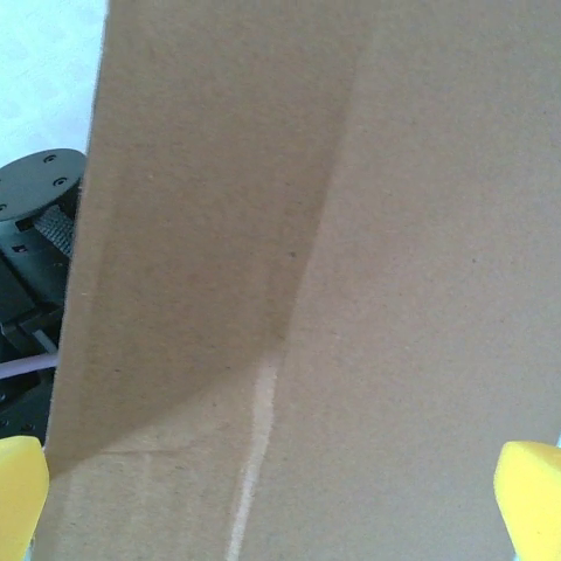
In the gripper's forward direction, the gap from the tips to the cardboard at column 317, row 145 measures 3 cm.
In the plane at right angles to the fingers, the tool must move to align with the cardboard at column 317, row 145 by 1 cm to the right and 6 cm up.
